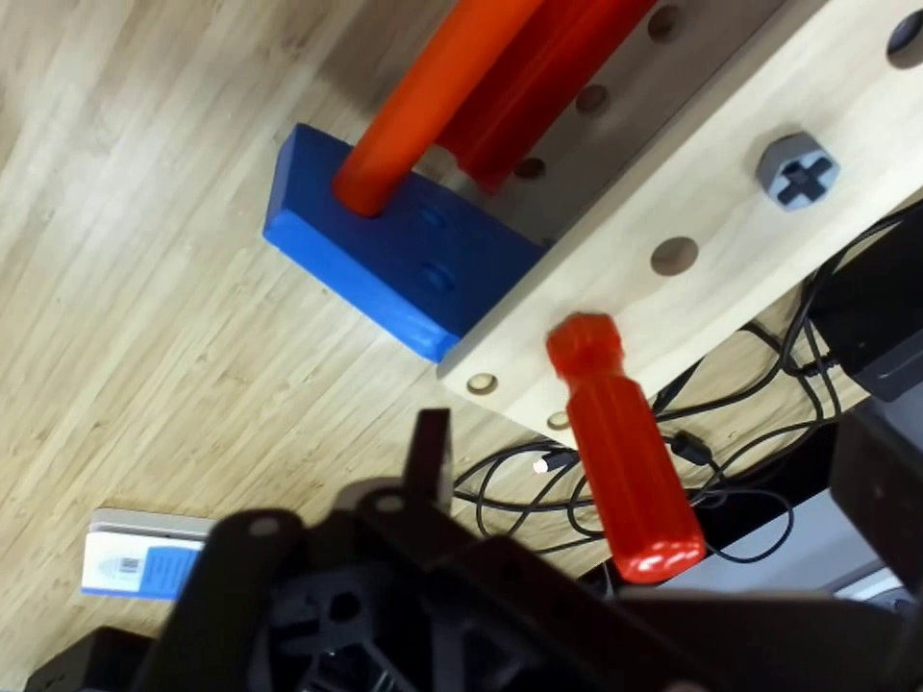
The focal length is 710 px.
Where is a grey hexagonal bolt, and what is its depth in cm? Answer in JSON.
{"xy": [800, 169], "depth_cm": 19.0}
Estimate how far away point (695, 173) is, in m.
0.197
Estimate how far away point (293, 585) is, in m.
0.102
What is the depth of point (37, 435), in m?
0.400
